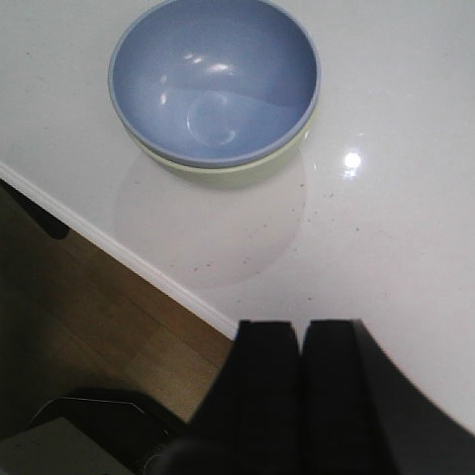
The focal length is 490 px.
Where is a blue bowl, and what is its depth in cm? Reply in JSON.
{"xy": [214, 78], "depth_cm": 37.2}
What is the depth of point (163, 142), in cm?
34.0
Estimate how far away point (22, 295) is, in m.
1.241
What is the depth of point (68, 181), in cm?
36.7
